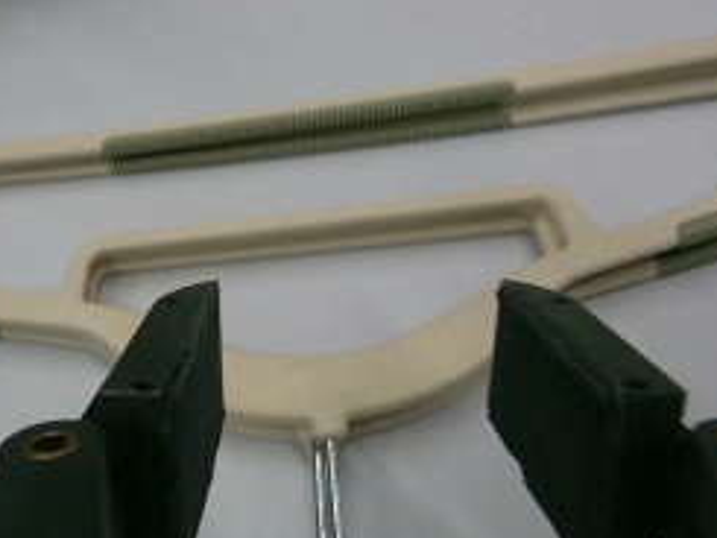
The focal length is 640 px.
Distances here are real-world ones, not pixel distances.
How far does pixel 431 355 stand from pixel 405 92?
116mm

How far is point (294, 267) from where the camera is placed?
0.664 ft

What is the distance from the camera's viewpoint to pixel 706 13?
10.80 inches

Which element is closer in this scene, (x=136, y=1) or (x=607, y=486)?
(x=607, y=486)

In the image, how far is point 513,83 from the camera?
241 millimetres

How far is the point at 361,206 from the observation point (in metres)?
0.211

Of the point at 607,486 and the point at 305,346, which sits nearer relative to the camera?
the point at 607,486

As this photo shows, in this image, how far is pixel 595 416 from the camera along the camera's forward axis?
7.7cm

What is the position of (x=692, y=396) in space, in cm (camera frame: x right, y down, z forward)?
(8.5, 3.3, 16.9)

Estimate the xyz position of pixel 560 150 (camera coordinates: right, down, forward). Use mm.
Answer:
(69, -41, 229)

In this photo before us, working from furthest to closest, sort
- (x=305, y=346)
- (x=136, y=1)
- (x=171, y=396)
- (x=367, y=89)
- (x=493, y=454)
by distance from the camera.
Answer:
(x=136, y=1) > (x=367, y=89) > (x=305, y=346) > (x=493, y=454) > (x=171, y=396)

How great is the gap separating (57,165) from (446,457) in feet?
0.590

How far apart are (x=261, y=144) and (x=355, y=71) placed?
0.185 ft

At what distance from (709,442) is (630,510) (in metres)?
0.012

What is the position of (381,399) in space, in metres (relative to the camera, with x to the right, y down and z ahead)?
(0.006, 0.035, 0.169)

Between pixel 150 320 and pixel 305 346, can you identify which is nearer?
pixel 150 320

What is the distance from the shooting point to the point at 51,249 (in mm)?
213

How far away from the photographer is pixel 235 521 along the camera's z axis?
0.501 ft

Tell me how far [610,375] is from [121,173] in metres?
0.204

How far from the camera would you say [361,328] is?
18.7 centimetres

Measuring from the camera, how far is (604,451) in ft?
0.246

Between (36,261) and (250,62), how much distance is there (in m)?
0.126

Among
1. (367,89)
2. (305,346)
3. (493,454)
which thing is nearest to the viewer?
(493,454)
